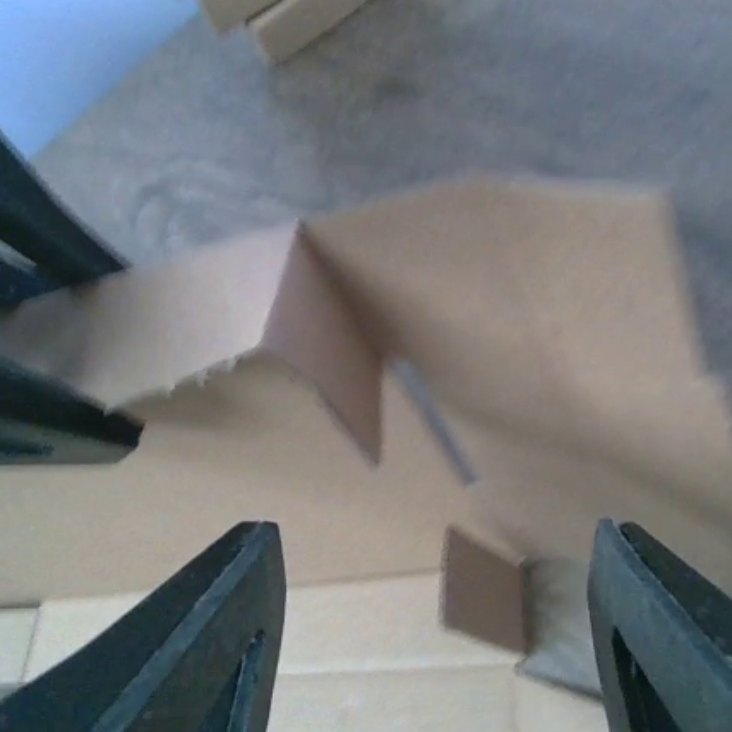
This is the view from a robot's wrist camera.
Operator: What is the forward (approach-axis) distance from the jaw tips to the cardboard at (304, 16)?
Robot: About 42.9 cm
Operator: Tell me the horizontal and vertical moves to align the end effector with the cardboard at (304, 16).
Robot: 9.0 cm left and 6.7 cm up
